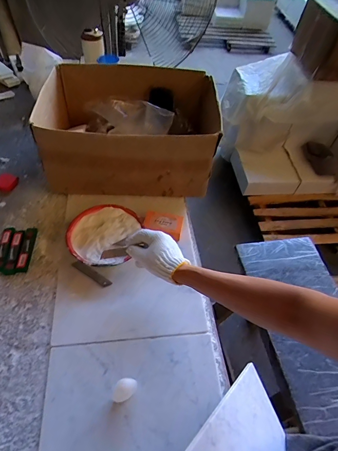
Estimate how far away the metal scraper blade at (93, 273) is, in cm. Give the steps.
Edge pixels: (74, 261), (109, 285)
Real span ~ 9.3 cm
Span in pixels = sqrt((109 - 74)**2 + (285 - 261)**2) = 42 px
Focal length ~ 300 px
Depth = focal length * real span / span in pixels = 300 * 9.3 / 42 = 66.4 cm
